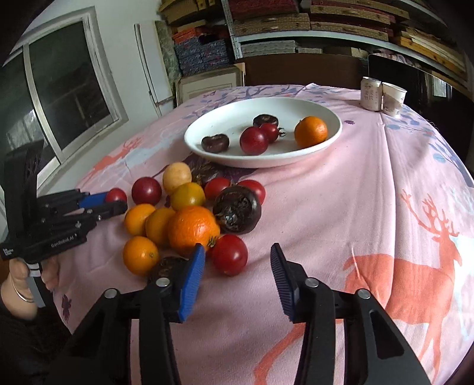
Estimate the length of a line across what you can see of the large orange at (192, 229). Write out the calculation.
Actual span ≈ 4.0 cm
Edges: (168, 238), (216, 221)
Span in pixels = √((216 - 168)² + (238 - 221)²) = 51 px
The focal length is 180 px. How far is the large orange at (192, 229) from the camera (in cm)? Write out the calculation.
Depth = focal length × actual span / span in pixels = 180 × 4.0 / 51 = 14.1 cm
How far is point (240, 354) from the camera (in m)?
0.087
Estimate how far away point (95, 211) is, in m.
0.152
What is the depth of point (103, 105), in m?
0.963
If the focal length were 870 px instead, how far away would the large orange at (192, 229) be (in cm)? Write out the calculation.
Depth = focal length × actual span / span in pixels = 870 × 4.0 / 51 = 68.2 cm
